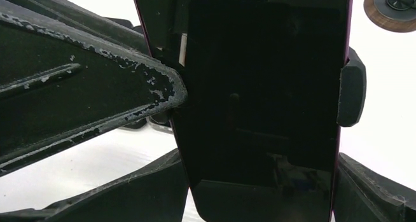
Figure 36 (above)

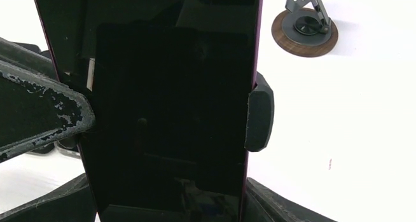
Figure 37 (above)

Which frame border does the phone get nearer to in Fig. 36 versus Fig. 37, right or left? Right.
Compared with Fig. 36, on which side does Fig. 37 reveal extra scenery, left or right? Right.
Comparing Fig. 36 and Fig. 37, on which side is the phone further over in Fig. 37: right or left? Left.
